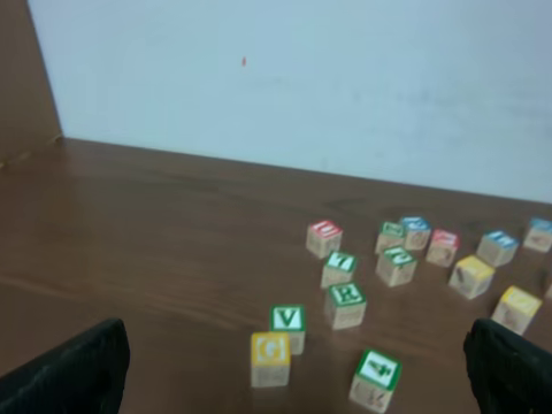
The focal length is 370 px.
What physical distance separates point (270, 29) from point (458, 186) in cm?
39.0

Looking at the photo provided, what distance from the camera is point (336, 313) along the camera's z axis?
34.3 cm

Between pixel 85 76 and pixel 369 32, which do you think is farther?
pixel 85 76

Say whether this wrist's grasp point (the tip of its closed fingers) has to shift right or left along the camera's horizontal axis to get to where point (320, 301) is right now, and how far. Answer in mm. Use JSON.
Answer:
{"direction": "right", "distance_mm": 43}

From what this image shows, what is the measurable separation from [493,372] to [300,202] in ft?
1.562

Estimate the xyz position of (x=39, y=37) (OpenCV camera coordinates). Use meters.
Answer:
(-0.389, -0.280, 0.632)

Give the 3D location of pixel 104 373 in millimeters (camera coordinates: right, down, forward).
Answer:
(-39, 38, 86)

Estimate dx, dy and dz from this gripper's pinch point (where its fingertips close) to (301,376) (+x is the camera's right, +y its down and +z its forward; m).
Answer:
(0.018, 0.109, 0.218)

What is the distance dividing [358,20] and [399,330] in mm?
415

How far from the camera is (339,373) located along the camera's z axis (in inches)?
12.48

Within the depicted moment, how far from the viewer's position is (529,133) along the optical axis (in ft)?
1.775

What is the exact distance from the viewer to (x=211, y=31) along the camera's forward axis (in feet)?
1.866

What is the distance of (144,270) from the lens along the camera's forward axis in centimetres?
41.8

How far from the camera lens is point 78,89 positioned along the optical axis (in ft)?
2.183

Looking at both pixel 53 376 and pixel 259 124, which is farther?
pixel 259 124

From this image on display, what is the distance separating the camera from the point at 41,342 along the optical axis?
13.18 inches

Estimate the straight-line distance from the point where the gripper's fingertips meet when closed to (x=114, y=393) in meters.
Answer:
0.044

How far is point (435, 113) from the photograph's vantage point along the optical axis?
557 millimetres

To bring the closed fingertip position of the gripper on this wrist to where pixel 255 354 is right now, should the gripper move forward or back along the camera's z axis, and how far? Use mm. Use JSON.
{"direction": "forward", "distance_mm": 200}

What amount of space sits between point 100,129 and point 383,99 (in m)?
0.503

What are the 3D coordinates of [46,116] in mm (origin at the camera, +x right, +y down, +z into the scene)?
(-404, -159, 675)

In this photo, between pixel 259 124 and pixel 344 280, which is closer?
pixel 344 280

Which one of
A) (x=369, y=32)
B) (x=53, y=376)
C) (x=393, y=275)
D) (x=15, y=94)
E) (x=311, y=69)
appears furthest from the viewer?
(x=15, y=94)

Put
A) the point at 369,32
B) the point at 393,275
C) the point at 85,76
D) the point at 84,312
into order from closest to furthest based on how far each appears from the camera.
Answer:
the point at 84,312 < the point at 393,275 < the point at 369,32 < the point at 85,76

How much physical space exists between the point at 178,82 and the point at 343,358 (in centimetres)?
49.7

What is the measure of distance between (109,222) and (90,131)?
294 millimetres

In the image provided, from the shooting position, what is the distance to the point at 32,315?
0.361 metres
